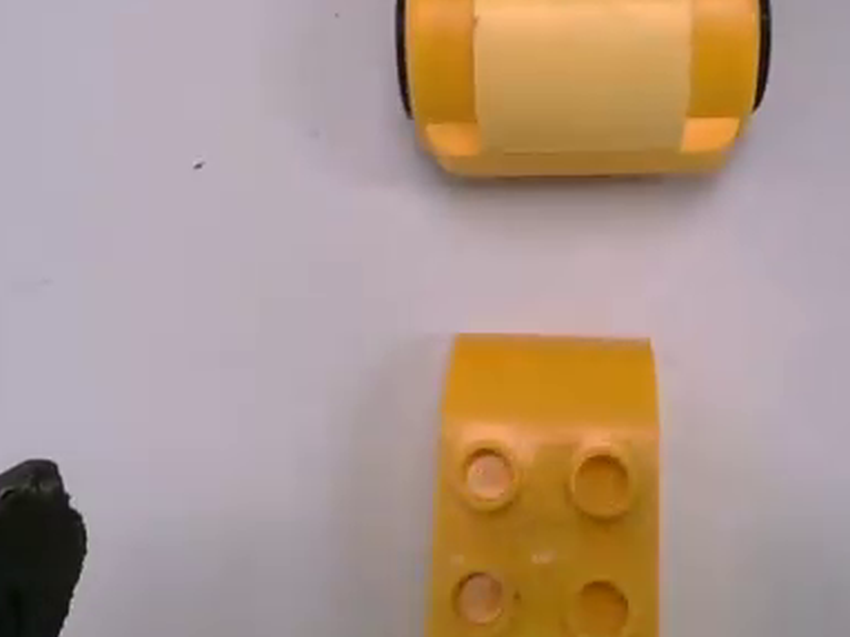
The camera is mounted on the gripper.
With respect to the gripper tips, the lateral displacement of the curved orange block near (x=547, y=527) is 0.3 inches to the right.
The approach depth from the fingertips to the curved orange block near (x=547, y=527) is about 0.6 inches.
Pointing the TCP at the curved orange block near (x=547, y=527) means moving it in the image down.
